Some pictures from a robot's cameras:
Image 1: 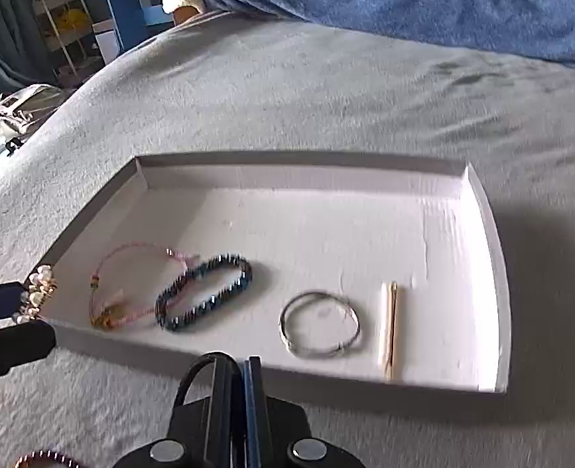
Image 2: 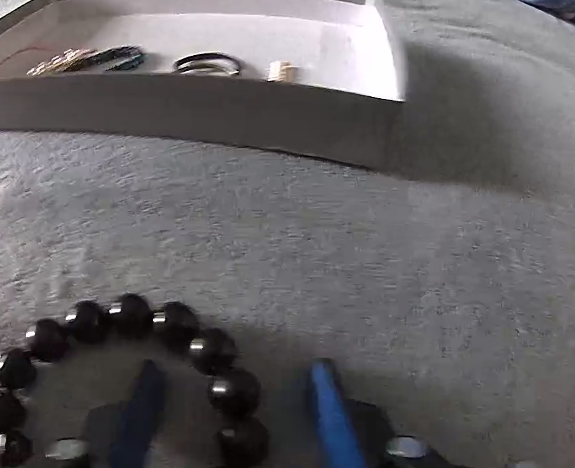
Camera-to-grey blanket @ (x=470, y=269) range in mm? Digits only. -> 151
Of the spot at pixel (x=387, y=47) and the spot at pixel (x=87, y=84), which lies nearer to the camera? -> spot at pixel (x=87, y=84)
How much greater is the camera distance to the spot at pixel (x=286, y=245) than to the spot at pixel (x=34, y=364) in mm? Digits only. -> 44
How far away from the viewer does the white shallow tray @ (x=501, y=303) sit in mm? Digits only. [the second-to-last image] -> 194
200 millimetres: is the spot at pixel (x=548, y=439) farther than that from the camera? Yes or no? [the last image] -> No
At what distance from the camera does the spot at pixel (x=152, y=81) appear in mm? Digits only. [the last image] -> 160
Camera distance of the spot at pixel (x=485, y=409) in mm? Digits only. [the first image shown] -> 162
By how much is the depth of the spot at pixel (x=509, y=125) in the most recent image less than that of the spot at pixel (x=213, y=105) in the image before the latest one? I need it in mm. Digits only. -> 280
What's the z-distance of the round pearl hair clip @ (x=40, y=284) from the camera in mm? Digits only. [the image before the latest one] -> 164
